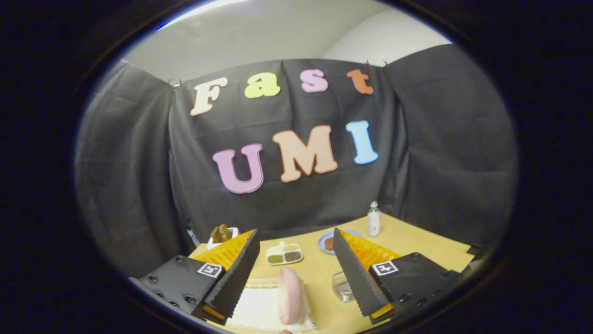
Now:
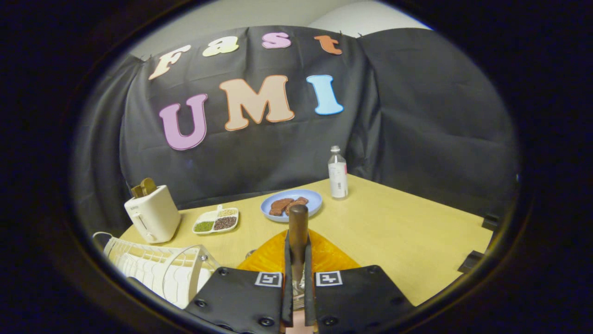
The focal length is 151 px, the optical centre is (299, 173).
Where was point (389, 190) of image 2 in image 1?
[410, 228]
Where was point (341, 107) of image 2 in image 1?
[376, 155]
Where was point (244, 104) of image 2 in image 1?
[296, 157]
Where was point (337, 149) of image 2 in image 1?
[375, 204]
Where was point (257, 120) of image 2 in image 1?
[308, 172]
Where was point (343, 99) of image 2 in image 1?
[378, 146]
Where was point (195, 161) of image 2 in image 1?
[252, 203]
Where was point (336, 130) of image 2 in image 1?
[372, 177]
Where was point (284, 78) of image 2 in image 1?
[328, 128]
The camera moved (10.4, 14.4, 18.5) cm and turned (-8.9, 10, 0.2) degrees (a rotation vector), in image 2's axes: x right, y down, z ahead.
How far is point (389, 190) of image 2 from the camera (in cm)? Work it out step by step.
Match in image 1: (410, 228)
Lens distortion: too large to triangulate
Estimated depth ~ 49.5 cm
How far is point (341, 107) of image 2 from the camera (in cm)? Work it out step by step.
Match in image 1: (376, 155)
Lens distortion: too large to triangulate
Estimated depth ~ 79.8 cm
